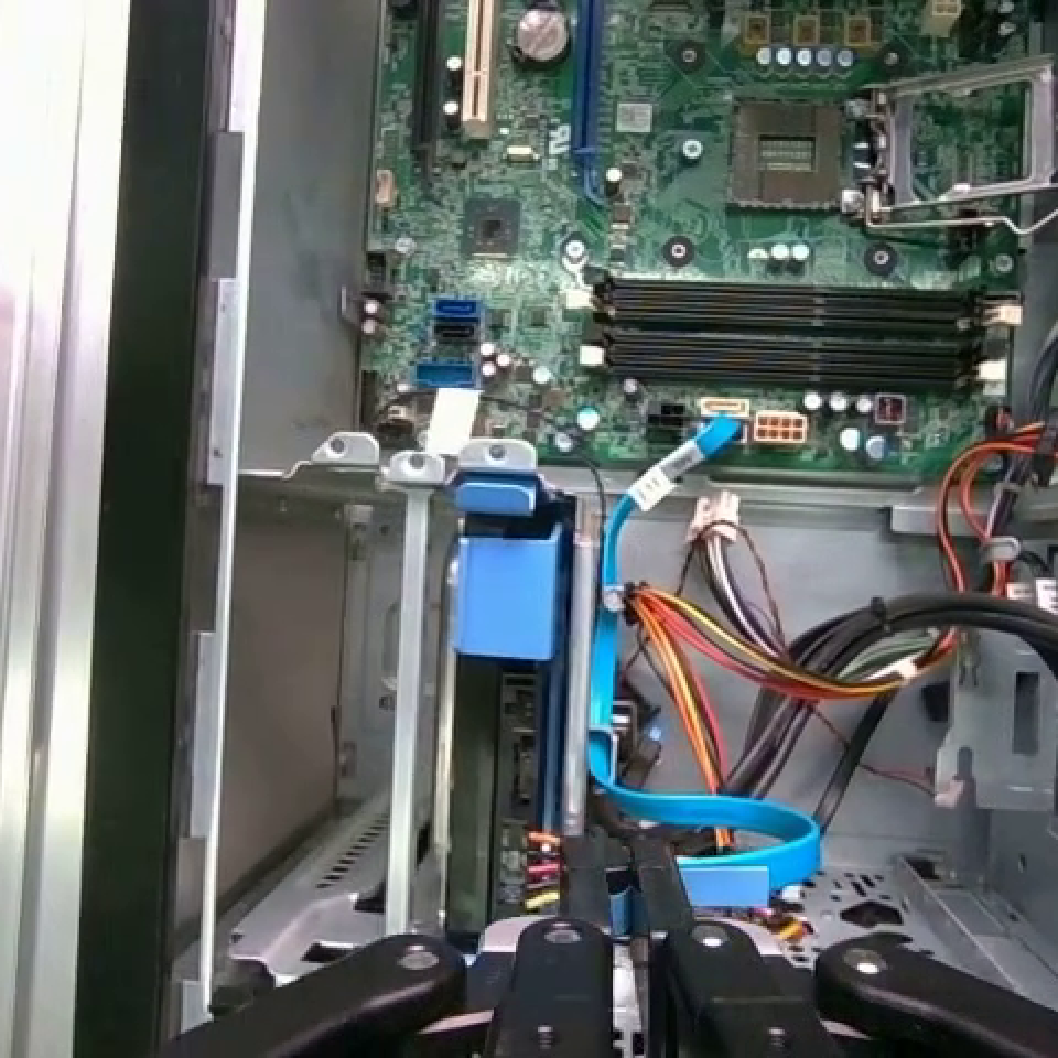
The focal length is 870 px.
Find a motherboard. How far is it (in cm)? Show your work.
Position in the image: (627, 241)
Endpoints: (371, 219), (1017, 239)
Span in the image = √((1017 - 371)² + (239 - 219)²) = 646 px
Real span ≈ 24.5 cm
Depth = focal length · real span / span in the image = 870 · 24.5 / 646 = 33.0 cm
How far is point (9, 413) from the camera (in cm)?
37.2
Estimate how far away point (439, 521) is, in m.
0.208
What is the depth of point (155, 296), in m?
0.185
